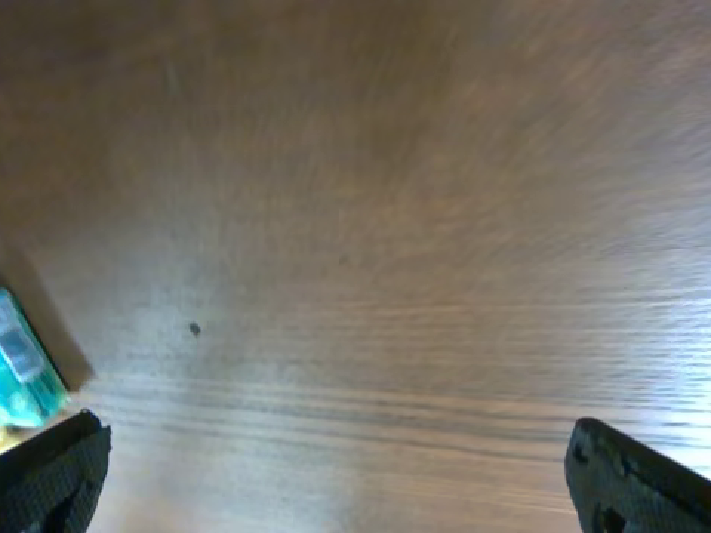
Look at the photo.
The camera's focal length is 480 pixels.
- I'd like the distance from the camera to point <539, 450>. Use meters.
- 0.188 meters
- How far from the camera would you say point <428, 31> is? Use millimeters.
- 138 millimeters
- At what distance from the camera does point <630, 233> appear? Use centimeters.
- 14.5 centimeters
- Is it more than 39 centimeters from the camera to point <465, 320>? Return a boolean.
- false
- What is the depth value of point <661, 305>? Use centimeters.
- 15.1 centimeters
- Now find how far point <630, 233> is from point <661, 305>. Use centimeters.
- 2.6 centimeters
